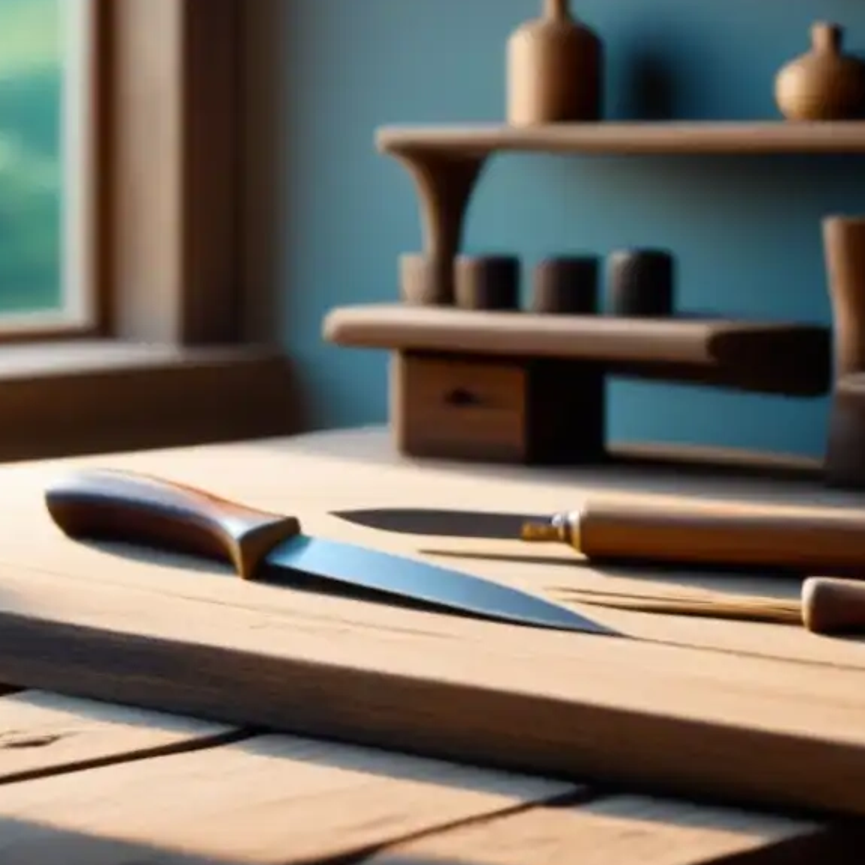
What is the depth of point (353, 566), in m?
2.478
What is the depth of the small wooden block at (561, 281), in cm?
342.8
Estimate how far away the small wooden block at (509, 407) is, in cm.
342.2
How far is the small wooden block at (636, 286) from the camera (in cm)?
340.7
